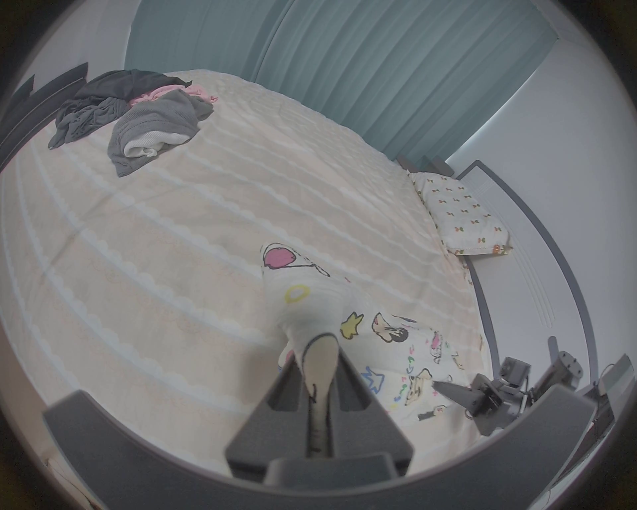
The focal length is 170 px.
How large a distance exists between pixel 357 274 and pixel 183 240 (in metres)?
0.278

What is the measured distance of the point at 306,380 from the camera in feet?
0.199

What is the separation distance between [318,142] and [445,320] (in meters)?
0.696

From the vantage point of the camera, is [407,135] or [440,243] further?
[407,135]

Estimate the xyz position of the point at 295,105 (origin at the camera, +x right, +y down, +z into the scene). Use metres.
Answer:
(-0.124, -0.829, 0.761)

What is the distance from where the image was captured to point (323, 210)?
0.352 m

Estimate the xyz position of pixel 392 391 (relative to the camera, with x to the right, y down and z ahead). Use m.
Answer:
(0.059, 0.107, 0.106)

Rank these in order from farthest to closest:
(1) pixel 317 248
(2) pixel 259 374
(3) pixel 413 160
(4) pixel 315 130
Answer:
(3) pixel 413 160, (4) pixel 315 130, (1) pixel 317 248, (2) pixel 259 374

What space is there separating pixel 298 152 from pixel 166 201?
1.165ft

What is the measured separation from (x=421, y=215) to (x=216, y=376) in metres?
0.824

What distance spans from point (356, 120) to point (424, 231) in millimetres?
1102

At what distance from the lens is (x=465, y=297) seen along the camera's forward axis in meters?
0.518

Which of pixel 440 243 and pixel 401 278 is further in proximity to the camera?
pixel 440 243

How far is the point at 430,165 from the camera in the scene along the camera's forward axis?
120.4cm

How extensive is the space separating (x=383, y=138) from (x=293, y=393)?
5.358 ft

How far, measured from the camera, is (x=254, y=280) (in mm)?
212

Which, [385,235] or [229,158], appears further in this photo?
[385,235]

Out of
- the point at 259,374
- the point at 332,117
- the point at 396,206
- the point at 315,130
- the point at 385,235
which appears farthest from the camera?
the point at 332,117

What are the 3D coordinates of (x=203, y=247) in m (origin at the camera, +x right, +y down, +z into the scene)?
(-0.147, -0.010, 0.197)

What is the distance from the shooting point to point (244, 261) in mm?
217

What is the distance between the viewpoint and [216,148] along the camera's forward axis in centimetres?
30.4

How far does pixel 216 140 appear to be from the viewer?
318 mm

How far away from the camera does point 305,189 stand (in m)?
0.361
